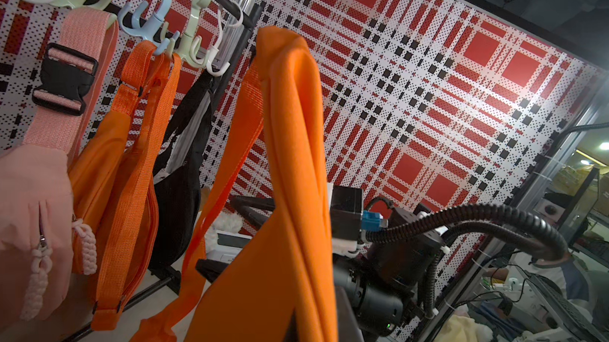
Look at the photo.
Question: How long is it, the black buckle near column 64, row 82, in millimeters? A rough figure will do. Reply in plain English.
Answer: My estimate is 67 mm.

